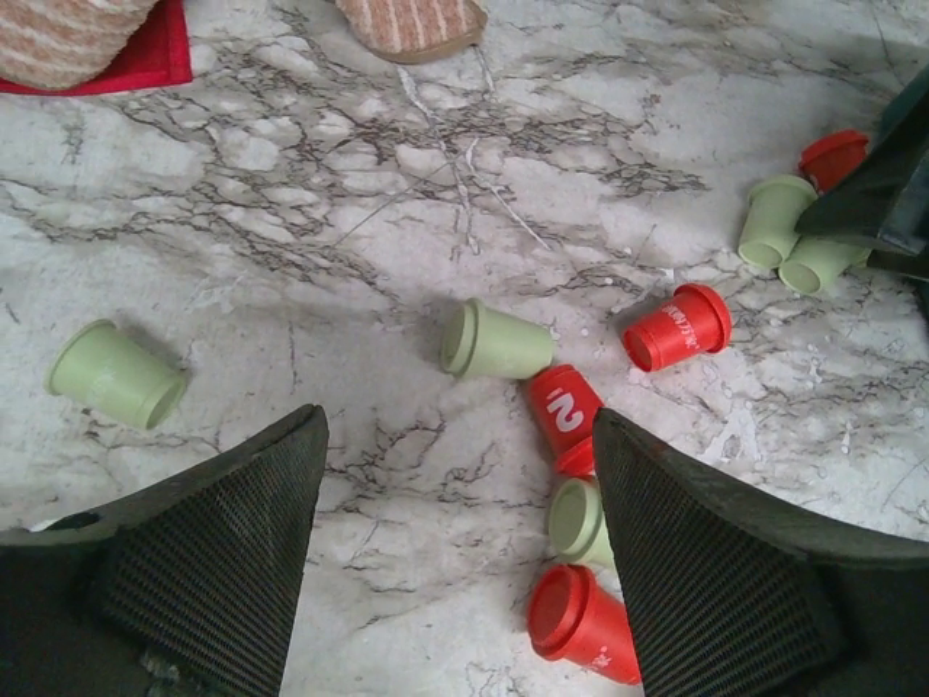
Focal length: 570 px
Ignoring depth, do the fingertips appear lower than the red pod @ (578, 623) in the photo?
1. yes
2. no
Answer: 2
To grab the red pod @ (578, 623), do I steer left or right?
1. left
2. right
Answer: 2
